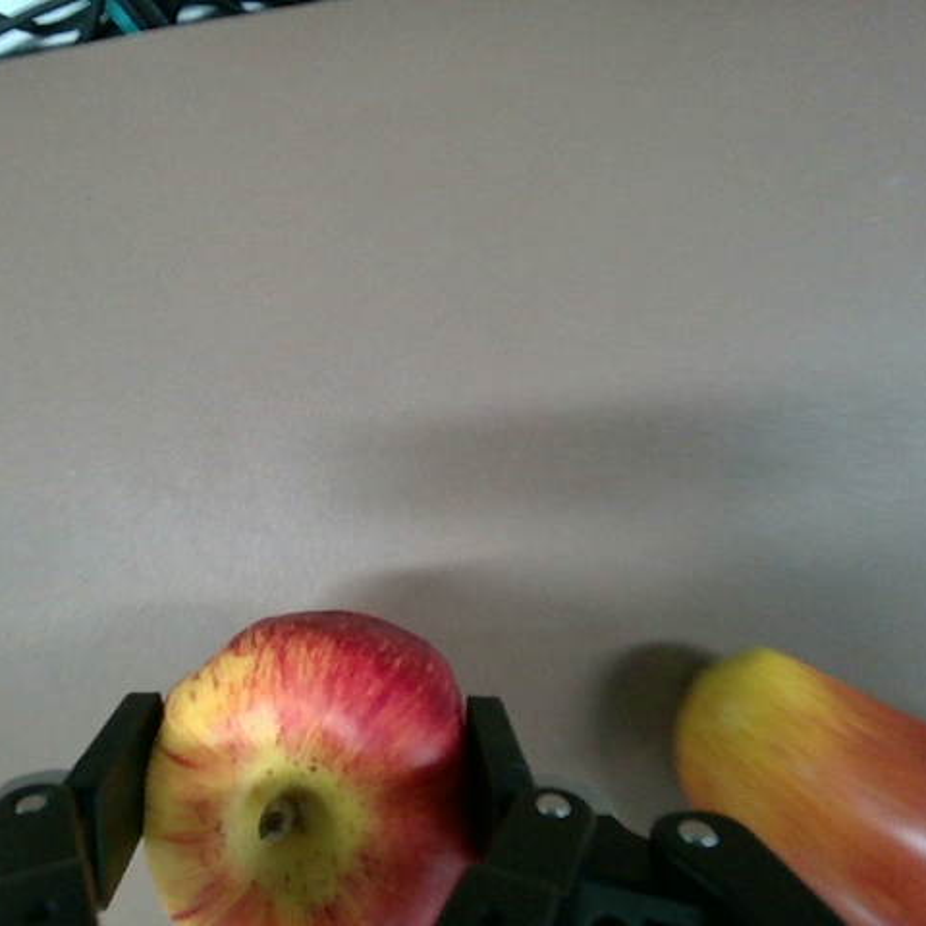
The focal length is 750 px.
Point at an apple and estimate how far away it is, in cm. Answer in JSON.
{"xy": [307, 761], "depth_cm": 13.5}
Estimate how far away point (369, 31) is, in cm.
24.6
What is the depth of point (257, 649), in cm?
14.6
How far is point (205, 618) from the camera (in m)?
0.243
